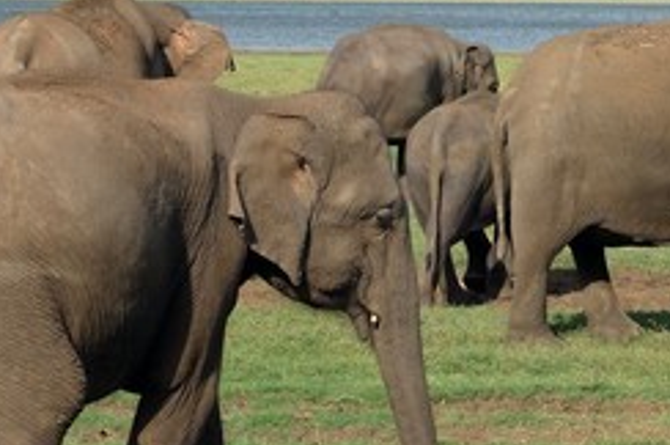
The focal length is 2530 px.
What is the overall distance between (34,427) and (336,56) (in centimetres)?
1869

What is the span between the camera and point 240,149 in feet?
31.6

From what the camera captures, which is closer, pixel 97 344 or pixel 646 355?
pixel 97 344

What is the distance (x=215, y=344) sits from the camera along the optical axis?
9.69 metres

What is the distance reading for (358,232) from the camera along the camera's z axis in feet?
32.5

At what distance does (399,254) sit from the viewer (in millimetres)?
9985

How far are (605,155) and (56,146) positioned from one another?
7624 mm

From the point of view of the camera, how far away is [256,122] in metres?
9.72

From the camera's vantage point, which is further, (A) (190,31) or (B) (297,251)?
(A) (190,31)

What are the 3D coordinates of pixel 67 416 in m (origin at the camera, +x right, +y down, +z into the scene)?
(-0.96, 0.70, 9.14)

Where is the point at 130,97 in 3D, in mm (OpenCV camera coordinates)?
(-775, -474, 9615)

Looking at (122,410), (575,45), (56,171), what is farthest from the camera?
(575,45)

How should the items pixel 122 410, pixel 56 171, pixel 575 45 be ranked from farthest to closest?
pixel 575 45
pixel 122 410
pixel 56 171

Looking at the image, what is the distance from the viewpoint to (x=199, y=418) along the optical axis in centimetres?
968

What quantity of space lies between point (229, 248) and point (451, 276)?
9.61 meters

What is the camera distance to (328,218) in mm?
9827

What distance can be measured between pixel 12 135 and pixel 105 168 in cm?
36

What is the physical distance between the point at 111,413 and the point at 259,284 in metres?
6.25

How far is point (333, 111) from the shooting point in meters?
9.87

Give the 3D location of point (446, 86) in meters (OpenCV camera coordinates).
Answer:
(1.22, -1.49, 27.63)

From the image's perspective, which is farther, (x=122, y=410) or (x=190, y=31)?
(x=190, y=31)

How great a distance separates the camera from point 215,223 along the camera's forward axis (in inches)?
380

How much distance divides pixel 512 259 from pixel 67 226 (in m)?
8.08
